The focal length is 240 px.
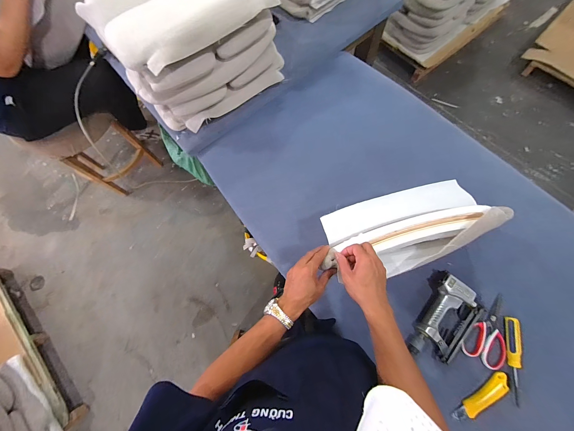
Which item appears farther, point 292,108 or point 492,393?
point 292,108

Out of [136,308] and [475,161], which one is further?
[136,308]

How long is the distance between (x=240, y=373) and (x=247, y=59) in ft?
2.67

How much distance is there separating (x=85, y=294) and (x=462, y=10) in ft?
10.00

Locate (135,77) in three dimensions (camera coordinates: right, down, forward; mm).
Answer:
(-389, -355, 621)

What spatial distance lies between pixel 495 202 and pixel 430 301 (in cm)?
40.9

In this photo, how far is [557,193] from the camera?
4.825ft

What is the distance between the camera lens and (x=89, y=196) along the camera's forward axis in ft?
5.38

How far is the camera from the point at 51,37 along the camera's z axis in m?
1.01

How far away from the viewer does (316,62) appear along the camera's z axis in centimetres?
91.5

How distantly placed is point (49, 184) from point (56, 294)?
786 millimetres

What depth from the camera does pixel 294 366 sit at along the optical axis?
35.6 centimetres

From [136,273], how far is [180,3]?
1.43 metres

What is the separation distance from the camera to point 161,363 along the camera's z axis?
1334 millimetres

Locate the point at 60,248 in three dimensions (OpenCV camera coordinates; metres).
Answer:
(-1.485, 0.213, 1.585)

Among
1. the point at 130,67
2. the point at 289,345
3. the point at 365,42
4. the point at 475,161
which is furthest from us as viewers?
the point at 365,42

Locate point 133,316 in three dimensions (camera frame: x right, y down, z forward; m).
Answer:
(-0.900, 0.592, 1.418)

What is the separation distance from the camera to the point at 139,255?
1528 millimetres

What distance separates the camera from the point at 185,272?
4.862 ft

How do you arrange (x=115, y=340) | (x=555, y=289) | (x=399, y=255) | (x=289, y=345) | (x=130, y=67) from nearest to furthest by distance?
(x=289, y=345) → (x=399, y=255) → (x=130, y=67) → (x=555, y=289) → (x=115, y=340)

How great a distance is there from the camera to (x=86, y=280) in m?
1.50

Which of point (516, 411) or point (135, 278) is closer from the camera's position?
point (516, 411)

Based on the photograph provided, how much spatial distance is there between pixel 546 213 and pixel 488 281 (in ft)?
0.89
